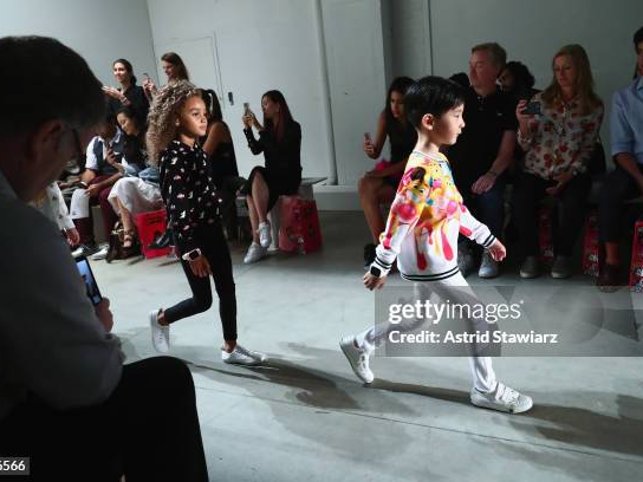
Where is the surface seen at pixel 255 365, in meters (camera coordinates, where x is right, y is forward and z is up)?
(-0.32, 2.86, -0.60)

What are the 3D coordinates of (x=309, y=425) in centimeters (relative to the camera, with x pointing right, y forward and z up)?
(-5, 229, -72)

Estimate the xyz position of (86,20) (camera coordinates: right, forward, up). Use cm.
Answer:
(-259, 650, 244)

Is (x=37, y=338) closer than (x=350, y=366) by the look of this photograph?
Yes

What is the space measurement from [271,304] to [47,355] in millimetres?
2639

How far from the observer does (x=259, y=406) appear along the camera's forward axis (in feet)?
8.13

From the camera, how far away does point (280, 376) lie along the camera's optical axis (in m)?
2.74

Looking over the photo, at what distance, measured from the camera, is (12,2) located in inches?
231

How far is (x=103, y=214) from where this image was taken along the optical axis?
17.5 feet

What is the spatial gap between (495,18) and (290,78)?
216 cm

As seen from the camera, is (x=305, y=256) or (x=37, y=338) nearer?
(x=37, y=338)

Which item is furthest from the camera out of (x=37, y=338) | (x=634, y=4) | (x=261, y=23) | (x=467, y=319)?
(x=261, y=23)

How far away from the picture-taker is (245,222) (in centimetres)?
515

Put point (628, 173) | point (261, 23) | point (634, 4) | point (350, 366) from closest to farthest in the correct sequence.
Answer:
point (350, 366)
point (628, 173)
point (634, 4)
point (261, 23)

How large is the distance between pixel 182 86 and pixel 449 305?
1.44 m

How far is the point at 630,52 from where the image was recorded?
15.3 ft

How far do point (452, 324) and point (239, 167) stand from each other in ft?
14.7

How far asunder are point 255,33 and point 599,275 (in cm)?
443

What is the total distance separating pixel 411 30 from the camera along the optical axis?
544cm

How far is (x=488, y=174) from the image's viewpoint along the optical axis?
3.65 m

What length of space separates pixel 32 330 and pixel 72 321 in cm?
7

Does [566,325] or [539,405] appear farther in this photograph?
[566,325]

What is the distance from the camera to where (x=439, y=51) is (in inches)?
212
